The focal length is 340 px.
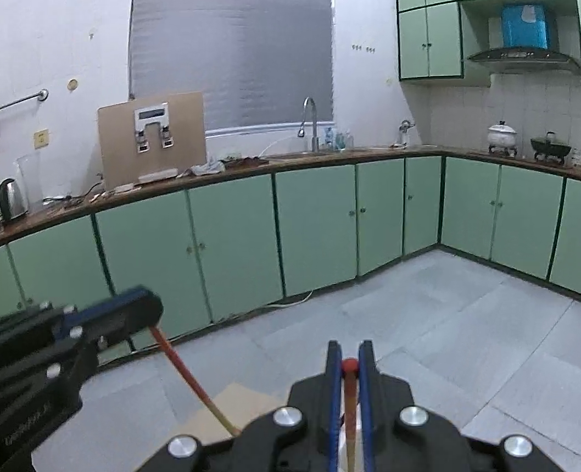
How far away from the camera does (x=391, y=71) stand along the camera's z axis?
249.6 centimetres

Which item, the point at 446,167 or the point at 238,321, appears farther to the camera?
the point at 446,167

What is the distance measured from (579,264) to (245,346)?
197.0cm

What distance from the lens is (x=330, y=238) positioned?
6.203 ft

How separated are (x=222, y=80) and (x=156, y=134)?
0.651 m

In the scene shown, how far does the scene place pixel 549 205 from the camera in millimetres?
1586

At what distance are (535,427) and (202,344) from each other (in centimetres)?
153.1

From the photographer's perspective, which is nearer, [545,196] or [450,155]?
[545,196]

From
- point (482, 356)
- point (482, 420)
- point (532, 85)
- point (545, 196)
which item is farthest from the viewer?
point (532, 85)

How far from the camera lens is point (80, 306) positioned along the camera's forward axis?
4.264 feet

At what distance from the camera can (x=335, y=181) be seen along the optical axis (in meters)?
1.815

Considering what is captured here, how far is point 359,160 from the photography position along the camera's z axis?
1858 millimetres

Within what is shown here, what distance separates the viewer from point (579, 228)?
4.688ft

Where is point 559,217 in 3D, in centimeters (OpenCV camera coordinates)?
(158.4, -15.3, 154.2)

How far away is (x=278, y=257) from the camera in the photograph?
1770 millimetres

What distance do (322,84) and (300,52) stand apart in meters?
0.291

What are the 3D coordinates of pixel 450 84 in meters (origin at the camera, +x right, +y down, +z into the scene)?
(1.288, -1.335, 2.431)

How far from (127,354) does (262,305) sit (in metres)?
0.773

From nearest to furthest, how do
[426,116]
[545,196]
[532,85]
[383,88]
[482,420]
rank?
[482,420] → [545,196] → [532,85] → [383,88] → [426,116]

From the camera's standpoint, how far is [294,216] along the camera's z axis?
1753 millimetres

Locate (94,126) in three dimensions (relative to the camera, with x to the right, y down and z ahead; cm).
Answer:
(-113.7, -63.4, 161.1)

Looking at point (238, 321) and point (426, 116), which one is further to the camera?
point (426, 116)

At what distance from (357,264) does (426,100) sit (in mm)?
1810
